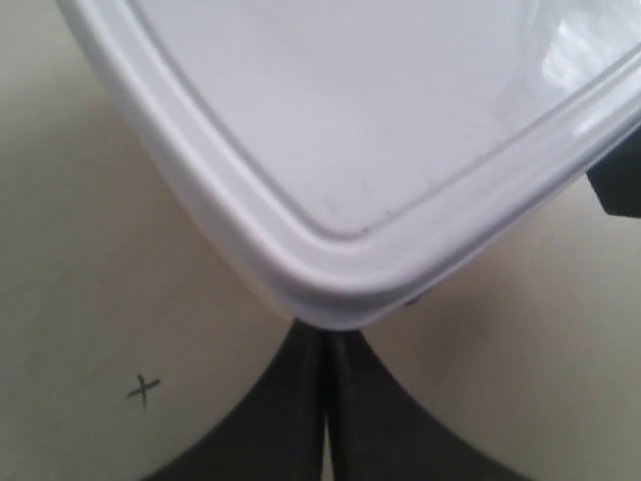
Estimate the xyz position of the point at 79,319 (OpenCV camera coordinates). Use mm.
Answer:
(-73, 31, 152)

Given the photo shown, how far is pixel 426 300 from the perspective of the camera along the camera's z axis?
0.558 ft

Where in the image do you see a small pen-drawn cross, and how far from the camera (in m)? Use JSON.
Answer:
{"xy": [143, 389], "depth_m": 0.147}

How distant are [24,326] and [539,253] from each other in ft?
0.570

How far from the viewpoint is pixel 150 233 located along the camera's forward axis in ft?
0.542

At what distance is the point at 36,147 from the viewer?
171 millimetres

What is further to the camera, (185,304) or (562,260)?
(562,260)

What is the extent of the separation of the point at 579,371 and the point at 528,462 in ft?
0.118

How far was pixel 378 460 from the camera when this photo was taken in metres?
0.061

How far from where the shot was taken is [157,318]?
0.155 meters

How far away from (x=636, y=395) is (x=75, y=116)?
0.710ft

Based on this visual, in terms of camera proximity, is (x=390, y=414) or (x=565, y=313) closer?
(x=390, y=414)

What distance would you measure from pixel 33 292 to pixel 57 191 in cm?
3.4

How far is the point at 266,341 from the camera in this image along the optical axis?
157 mm

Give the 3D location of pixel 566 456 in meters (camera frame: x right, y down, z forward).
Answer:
(0.078, 0.075, 0.157)

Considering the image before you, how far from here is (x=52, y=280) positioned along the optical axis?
155 mm

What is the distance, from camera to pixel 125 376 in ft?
0.486

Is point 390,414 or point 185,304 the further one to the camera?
point 185,304
